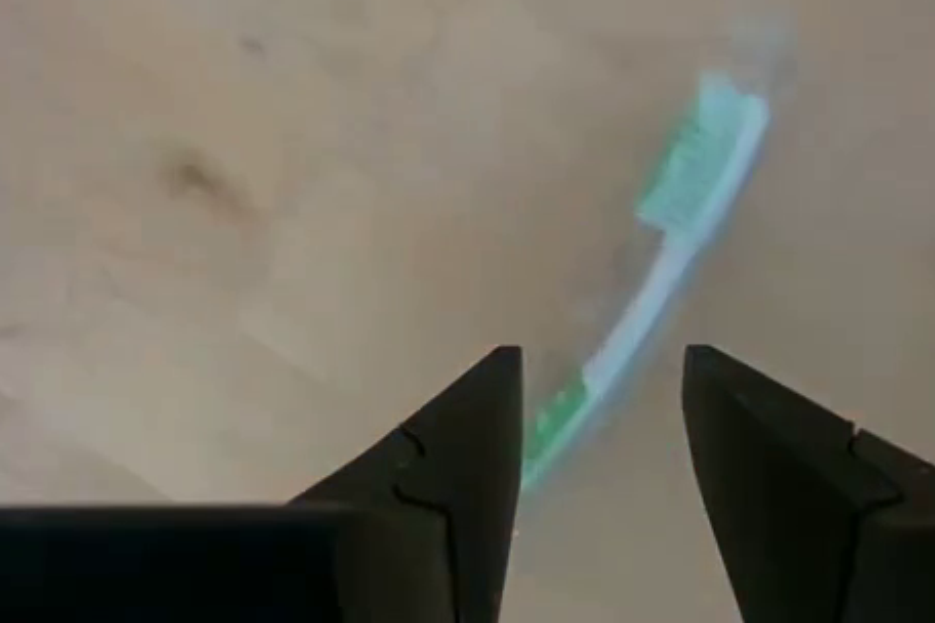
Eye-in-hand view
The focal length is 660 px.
Operator: Tell me the sideways offset of the green-and-white toothbrush near (675, 255) relative to the end effector. Roughly is fine.
Robot: 20 millimetres to the right
Operator: How far past the fingertips, in the pointing direction, is the green-and-white toothbrush near (675, 255)? Roughly is fine.
Robot: 45 millimetres
